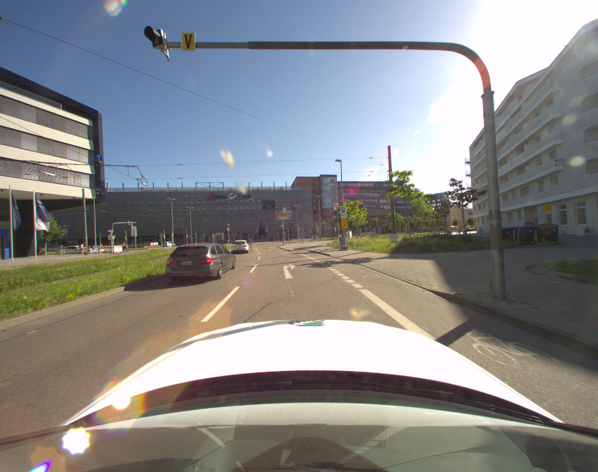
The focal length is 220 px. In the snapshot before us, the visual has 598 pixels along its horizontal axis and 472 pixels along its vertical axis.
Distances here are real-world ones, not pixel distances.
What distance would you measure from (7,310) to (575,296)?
37.1ft

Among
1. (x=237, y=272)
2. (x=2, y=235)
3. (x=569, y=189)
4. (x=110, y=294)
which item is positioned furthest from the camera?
(x=2, y=235)

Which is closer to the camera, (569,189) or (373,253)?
(373,253)

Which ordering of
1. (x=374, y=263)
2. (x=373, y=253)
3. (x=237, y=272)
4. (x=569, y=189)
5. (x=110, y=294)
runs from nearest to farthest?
(x=110, y=294) < (x=237, y=272) < (x=374, y=263) < (x=373, y=253) < (x=569, y=189)

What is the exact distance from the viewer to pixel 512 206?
115ft

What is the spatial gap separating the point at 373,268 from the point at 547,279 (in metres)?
5.24

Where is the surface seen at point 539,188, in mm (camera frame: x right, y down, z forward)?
(29505, -5748, 27999)

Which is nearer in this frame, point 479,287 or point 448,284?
point 479,287

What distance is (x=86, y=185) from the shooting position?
109 feet

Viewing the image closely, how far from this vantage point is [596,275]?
18.5 feet

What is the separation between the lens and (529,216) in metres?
32.3

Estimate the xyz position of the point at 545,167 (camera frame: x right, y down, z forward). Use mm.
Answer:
(27323, -7472, 25191)

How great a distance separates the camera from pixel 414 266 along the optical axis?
9.24 meters

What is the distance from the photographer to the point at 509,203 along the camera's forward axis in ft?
119

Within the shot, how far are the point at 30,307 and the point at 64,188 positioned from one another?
3855 centimetres

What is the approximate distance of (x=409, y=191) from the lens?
16.6 meters

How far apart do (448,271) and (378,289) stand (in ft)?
10.9

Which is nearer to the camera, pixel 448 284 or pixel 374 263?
pixel 448 284

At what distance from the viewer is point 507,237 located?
1588 centimetres

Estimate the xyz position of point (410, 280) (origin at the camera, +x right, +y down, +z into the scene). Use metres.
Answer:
(3.44, 1.45, 7.20)

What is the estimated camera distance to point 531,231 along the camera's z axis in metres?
15.3

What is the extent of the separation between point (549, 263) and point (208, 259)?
11.3m

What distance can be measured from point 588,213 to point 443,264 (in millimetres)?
24601
